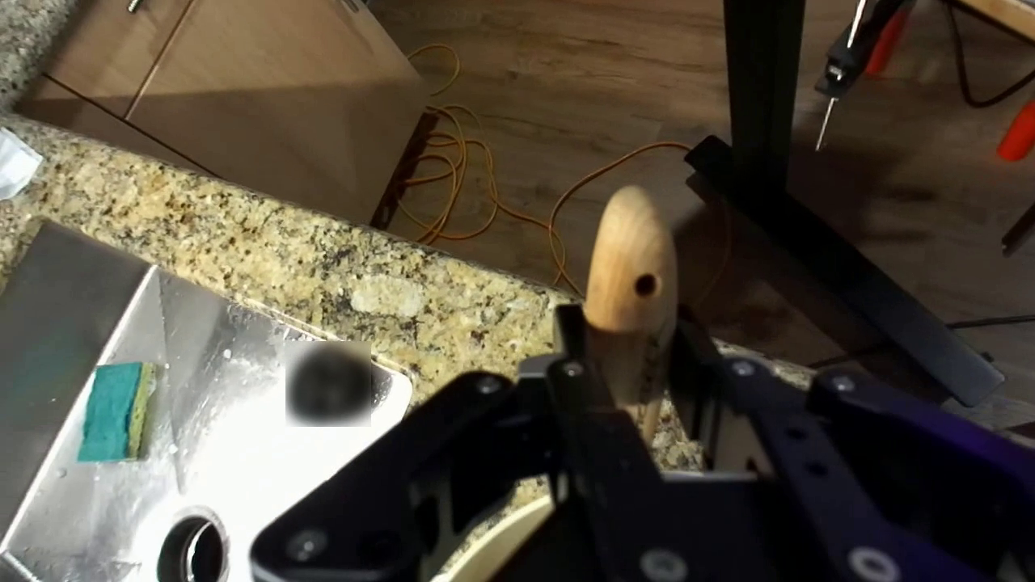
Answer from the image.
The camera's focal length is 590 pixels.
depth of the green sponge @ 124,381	69.7 centimetres
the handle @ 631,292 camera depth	14.6 centimetres
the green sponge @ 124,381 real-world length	11.1 centimetres
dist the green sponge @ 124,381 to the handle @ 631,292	74.7 centimetres
